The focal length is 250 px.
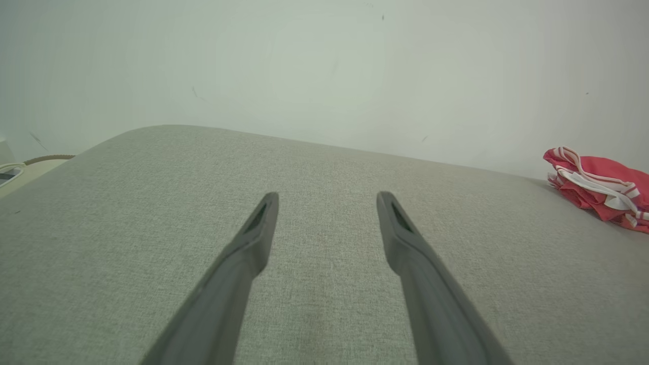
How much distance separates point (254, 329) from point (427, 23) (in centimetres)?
61.0

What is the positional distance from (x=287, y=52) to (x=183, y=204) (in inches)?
16.54

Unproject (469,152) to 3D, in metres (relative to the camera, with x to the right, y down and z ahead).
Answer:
(0.375, -0.106, 0.635)

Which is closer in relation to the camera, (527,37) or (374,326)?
(374,326)

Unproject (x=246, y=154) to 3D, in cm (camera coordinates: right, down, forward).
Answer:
(-11.2, -5.6, 35.1)

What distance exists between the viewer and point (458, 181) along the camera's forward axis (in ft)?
1.280

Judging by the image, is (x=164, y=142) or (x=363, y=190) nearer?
(x=363, y=190)

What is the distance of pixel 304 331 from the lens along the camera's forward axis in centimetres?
16.5

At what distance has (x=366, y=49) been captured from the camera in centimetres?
51.9

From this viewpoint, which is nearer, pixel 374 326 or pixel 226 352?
pixel 226 352

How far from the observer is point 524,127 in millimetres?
604

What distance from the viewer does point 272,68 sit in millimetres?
532

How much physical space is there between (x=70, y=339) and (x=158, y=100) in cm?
56.3

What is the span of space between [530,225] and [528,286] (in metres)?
0.121

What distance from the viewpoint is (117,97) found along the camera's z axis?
0.549 m

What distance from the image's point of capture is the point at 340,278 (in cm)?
20.0

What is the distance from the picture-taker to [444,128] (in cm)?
60.2

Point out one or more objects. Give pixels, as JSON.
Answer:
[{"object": "garment", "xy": [604, 195]}]
